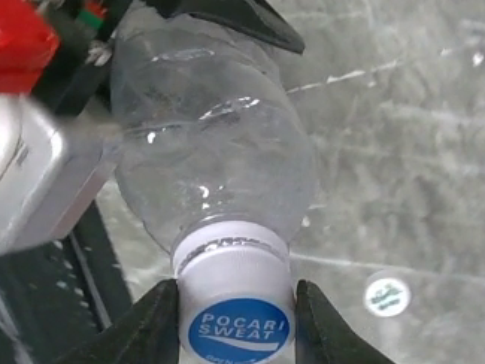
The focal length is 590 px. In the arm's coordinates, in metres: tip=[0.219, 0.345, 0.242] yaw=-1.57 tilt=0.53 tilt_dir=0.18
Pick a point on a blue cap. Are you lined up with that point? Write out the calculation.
Blue cap: at (234, 333)
Where the gripper would land: (236, 295)
Offset right in the image ≈ 0.002 m
Offset up in the image ≈ -0.002 m
Image right, in the arm's axes = (cos(yaw), sin(yaw)) = (cos(-1.57), sin(-1.57)) = (0.001, -1.000)
Image up, in the arm's axes = (-sin(yaw), cos(yaw)) = (1.000, 0.001)
Move = offset right × image right + offset up × image up = 0.002 × (0.001, -1.000) + (-0.002) × (1.000, 0.001) = (-0.002, -0.002) m
Target = tip + move = (0.219, 0.345) + (-0.002, -0.002) = (0.217, 0.343) m
Distance to move = √((-0.002)² + (-0.002)²) = 0.003 m
Lined up (within 0.02 m)? 0.003 < 0.02, so yes
